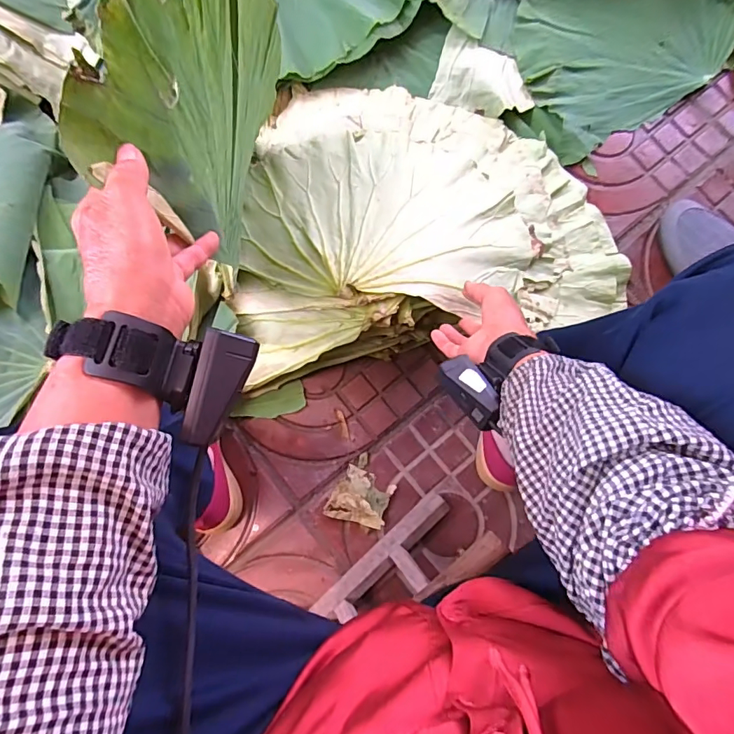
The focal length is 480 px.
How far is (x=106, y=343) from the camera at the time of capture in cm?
24.2

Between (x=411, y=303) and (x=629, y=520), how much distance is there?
1.288 ft

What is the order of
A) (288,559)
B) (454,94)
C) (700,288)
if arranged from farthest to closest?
(454,94)
(288,559)
(700,288)

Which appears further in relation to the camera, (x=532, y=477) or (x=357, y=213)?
(x=357, y=213)

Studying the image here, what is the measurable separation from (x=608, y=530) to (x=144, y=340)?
266mm

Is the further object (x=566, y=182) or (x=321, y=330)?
(x=566, y=182)

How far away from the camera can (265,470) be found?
706 millimetres

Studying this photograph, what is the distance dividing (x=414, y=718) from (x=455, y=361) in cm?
28.0

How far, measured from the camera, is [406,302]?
59.5cm

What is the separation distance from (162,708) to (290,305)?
477 millimetres

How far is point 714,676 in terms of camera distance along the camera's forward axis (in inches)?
6.39

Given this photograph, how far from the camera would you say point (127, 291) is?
25.3 centimetres

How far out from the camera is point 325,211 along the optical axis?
67.3cm

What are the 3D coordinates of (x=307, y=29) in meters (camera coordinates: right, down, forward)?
(-0.090, -0.513, 0.724)

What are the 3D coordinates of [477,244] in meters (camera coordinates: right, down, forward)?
(0.149, -0.165, 0.643)

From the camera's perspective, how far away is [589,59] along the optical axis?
30.04 inches

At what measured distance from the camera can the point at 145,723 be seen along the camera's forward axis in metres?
0.26

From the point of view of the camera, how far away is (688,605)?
0.17 meters

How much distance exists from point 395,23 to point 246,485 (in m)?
0.74

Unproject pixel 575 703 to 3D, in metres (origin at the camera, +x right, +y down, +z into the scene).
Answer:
(0.090, 0.146, 0.207)

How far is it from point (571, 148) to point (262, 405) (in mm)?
627

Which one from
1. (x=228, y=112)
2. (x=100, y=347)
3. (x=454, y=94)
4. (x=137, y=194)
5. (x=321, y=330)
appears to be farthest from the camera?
(x=454, y=94)

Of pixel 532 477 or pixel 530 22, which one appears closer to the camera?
pixel 532 477
